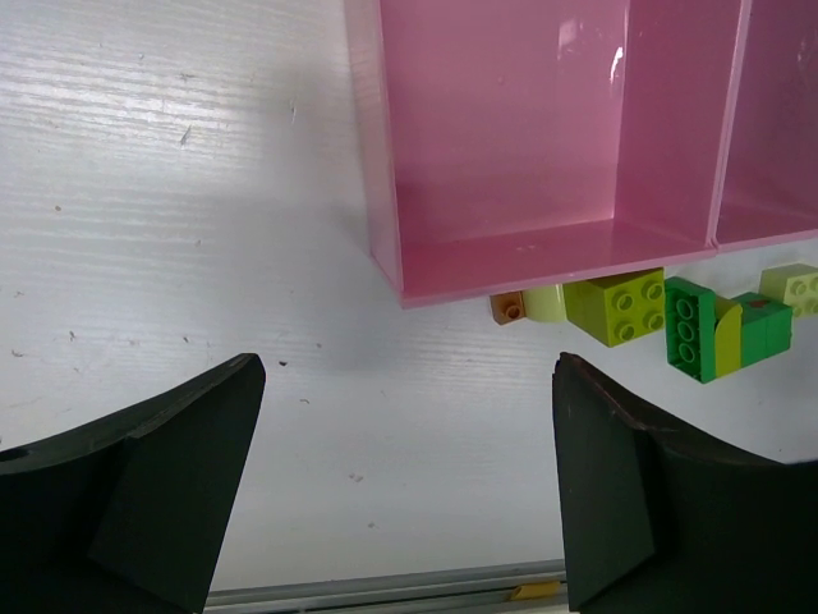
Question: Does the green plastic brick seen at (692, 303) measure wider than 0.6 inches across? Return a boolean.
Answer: True

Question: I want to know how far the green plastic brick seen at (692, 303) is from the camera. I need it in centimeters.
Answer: I'd estimate 30 centimeters.

